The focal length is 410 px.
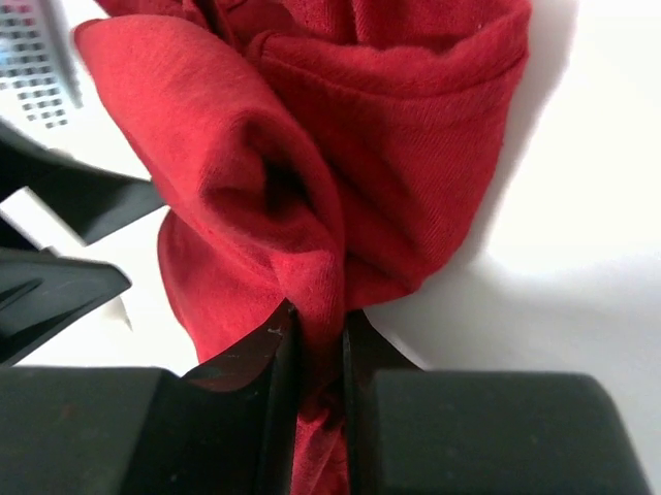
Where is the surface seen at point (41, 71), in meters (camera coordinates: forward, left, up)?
(0.415, 0.308, 0.179)

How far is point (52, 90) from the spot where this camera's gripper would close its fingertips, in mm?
447

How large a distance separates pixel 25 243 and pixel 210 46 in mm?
211

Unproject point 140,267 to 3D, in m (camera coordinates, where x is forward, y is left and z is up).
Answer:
(0.491, 0.242, -0.028)

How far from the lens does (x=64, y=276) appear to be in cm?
17.8

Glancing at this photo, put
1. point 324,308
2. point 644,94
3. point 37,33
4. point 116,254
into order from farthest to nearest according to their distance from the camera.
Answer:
point 116,254 > point 37,33 > point 324,308 > point 644,94

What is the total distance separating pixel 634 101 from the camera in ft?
0.213

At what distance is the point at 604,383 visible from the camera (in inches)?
3.36

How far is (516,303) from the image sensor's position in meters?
0.095

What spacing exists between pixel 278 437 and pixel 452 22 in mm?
92

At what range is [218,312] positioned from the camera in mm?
178

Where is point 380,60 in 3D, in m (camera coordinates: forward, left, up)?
(0.092, -0.009, 0.042)

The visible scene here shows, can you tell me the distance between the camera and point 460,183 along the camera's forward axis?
0.295 feet

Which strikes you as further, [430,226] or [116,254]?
[116,254]

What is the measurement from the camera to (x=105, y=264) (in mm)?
179

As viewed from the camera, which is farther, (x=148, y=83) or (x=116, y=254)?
(x=116, y=254)

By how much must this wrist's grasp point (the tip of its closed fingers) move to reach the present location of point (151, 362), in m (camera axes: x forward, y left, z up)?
(0.586, 0.338, -0.197)

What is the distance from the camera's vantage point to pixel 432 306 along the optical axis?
0.386 feet

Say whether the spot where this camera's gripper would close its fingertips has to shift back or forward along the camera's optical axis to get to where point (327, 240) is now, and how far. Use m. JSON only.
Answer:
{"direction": "back", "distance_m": 0.046}

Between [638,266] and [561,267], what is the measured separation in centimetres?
1.4

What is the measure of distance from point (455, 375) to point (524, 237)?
64 mm

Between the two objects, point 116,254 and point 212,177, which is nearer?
point 212,177

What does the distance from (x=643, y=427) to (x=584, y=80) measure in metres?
0.070

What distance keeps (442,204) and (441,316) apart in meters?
0.038

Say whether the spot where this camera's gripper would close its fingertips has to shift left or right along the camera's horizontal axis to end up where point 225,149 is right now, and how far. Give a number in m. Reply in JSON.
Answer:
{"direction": "left", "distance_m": 0.022}

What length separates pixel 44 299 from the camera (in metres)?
0.182

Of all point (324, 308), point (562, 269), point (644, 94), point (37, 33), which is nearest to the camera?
point (644, 94)
